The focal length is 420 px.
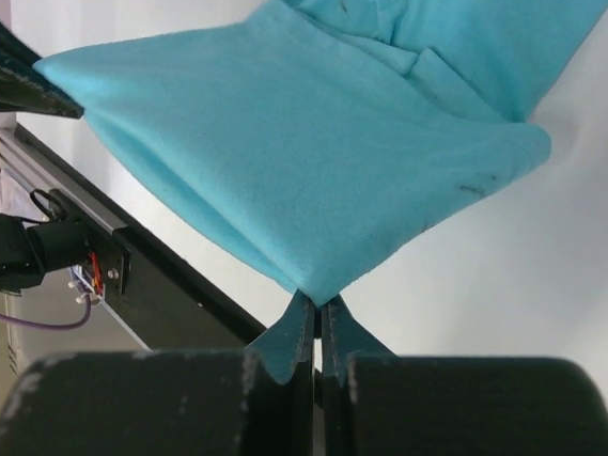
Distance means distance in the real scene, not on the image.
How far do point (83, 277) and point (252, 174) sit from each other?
23.33 inches

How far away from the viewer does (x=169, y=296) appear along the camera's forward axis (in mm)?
505

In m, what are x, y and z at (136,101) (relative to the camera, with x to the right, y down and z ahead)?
(-0.080, -0.061, 0.199)

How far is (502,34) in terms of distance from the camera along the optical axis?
214 millimetres

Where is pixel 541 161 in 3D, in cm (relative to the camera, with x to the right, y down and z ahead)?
(13.3, -3.7, 21.9)

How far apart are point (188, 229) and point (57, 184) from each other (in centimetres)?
32.3

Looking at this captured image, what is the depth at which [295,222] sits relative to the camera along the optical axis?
0.154 meters

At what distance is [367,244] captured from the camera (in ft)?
0.478

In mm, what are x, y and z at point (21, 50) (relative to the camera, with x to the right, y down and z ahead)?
(-144, -90, 211)

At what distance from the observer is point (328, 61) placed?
258 millimetres

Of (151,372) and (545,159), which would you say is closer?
(151,372)

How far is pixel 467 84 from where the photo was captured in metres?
0.231

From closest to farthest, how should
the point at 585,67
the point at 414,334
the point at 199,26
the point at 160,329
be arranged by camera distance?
the point at 585,67 → the point at 414,334 → the point at 199,26 → the point at 160,329

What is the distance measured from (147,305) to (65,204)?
0.222 metres

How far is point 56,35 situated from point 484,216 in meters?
0.616

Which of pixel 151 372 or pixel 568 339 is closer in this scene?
pixel 151 372

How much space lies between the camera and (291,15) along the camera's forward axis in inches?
10.80

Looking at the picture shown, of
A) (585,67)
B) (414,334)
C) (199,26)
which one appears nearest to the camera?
(585,67)

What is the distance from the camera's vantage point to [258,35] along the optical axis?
10.69 inches

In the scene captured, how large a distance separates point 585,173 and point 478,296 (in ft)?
0.331

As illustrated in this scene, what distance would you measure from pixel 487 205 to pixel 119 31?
1.464 ft

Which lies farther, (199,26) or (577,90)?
(199,26)

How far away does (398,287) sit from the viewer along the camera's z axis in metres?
0.306
